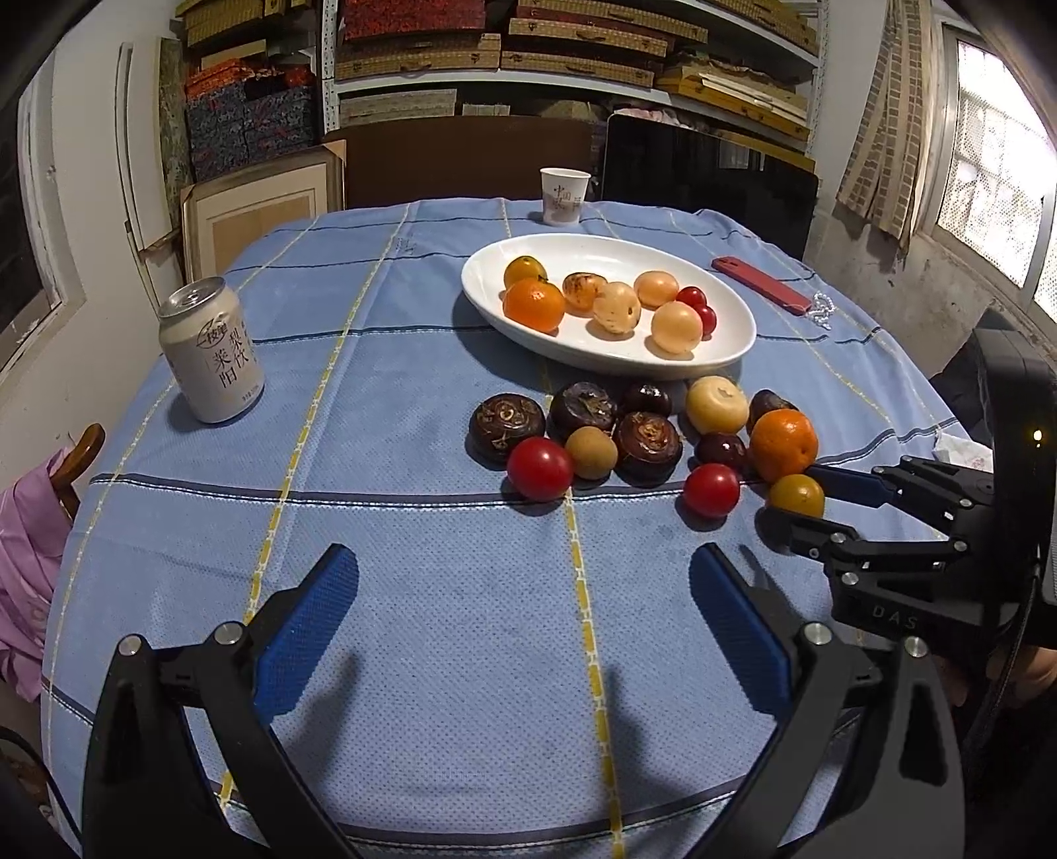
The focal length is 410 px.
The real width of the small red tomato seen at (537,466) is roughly 32 millimeters.
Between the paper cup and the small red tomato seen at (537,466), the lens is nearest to the small red tomato.
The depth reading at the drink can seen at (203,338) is 188 millimeters.
